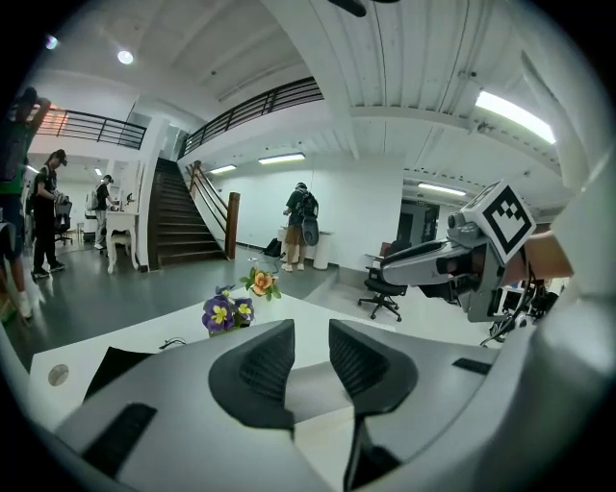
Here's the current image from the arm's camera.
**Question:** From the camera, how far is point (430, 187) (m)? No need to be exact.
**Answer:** 2.6m

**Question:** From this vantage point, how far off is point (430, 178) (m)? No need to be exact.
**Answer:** 2.7m

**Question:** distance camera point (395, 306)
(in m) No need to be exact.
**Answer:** 2.0m

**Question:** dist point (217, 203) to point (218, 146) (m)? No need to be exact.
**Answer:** 1.4m

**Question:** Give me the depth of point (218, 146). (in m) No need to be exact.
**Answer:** 2.6m

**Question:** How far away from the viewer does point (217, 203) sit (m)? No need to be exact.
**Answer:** 2.9m

